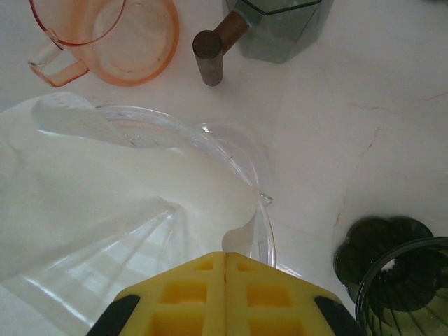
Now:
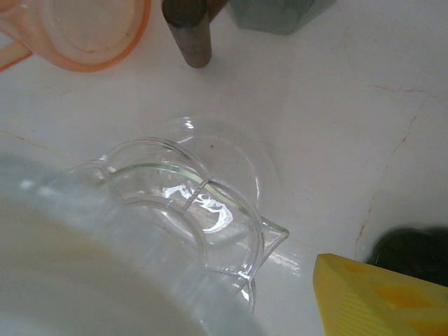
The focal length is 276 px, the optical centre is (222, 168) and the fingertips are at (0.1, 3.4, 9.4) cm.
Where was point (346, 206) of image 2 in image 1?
[326, 198]
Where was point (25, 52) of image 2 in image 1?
[82, 71]
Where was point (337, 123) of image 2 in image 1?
[318, 131]
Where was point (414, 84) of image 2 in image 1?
[376, 103]
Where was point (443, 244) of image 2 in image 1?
[401, 229]
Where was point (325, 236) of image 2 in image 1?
[308, 222]
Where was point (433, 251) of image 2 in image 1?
[393, 234]
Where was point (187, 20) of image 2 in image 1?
[209, 54]
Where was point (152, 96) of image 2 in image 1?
[176, 106]
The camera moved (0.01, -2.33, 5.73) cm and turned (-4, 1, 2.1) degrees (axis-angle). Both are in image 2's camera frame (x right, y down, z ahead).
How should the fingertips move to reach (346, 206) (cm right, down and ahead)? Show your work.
Same point in image 1: (326, 198)
Lens distortion: small
Corrected for the turn = (326, 198) rotated by (4, -1, -2.1) degrees = (321, 175)
Shift in y = 175 - 206 = -31 px
Pixels from centre = 175 - 168 = 7 px
Depth = (focal length * move down - pixels from centre * move ahead) / shift = (276 * (-2.33) - 7 * 5.73) / (-31) = (-643.08 - 40.11) / (-31) = -683.19 / (-31) = 22.0 cm
Right of the camera = (x - centre x) * depth / focal length = (346 - 222) * 22.0 / 276 = 9.9 cm
Down from the camera = (y - centre y) * depth / focal length = (206 - 168) * 22.0 / 276 = 3.0 cm
From the fingertips = (right, down, depth) - fingertips = (9.9, 3.0, 22.0) - (0.1, 3.4, 9.4) = (9.8, -0.4, 12.6) cm
Is that point where the fingertips would close? no
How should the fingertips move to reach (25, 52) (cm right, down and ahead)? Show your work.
Same point in image 1: (82, 71)
Lens distortion: small
Corrected for the turn = (82, 71) rotated by (4, -1, -2.1) degrees = (68, 53)
Shift in x = 68 - 25 = 43 px
Pixels from centre = 68 - 222 = -154 px
Depth = (focal length * move right - pixels from centre * move ahead) / shift = (276 * 0.01 - (-154) * 5.73) / 43 = (2.76 - (-882.42)) / 43 = 885.18 / 43 = 20.6 cm
Right of the camera ≈ -14.9 cm
Down from the camera ≈ -8.8 cm
From the fingertips = (right, down, depth) - fingertips = (-14.9, -8.8, 20.6) - (0.1, 3.4, 9.4) = (-15.0, -12.2, 11.2) cm
Is that point where the fingertips would close? no
